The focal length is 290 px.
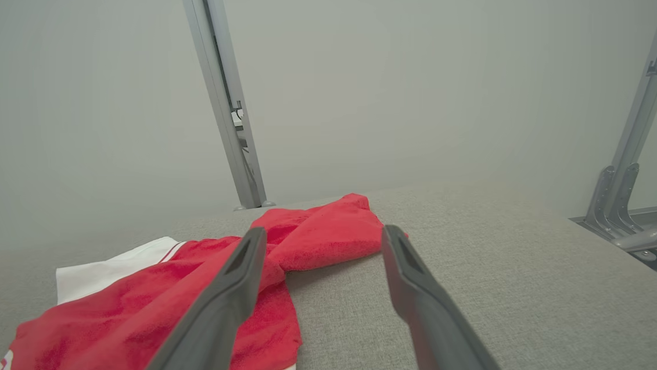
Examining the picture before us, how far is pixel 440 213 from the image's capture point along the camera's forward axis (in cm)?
37.8

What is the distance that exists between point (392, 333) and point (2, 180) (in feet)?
3.15

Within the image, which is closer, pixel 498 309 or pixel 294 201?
pixel 498 309

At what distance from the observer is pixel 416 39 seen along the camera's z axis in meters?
0.60

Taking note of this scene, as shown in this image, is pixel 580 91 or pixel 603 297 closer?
pixel 603 297

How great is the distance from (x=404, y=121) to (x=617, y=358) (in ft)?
1.82

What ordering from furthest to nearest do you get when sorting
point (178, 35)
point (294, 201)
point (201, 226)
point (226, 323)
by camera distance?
1. point (294, 201)
2. point (178, 35)
3. point (201, 226)
4. point (226, 323)

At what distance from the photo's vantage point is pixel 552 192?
2.531 feet

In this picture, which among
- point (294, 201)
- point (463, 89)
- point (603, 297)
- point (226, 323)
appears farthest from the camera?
point (294, 201)

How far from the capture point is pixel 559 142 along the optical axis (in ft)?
2.33

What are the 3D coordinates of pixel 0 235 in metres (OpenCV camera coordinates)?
(-0.891, 0.139, 0.708)

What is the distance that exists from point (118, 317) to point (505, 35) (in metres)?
0.79

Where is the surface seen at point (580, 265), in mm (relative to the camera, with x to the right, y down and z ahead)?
(231, 74, 263)

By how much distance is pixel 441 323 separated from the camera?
0.07 metres

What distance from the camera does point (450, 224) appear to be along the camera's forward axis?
0.35m

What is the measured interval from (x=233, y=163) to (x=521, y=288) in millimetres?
613

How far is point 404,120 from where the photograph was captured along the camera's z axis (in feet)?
2.21

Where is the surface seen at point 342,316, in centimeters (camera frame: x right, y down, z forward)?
(1.1, 10.8, 23.6)

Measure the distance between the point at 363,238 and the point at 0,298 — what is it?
41.4 cm

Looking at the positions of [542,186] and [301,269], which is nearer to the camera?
[301,269]

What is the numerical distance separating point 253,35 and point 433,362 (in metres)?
0.65

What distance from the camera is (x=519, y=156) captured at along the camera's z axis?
0.72 m

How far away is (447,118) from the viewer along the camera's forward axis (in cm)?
67.4
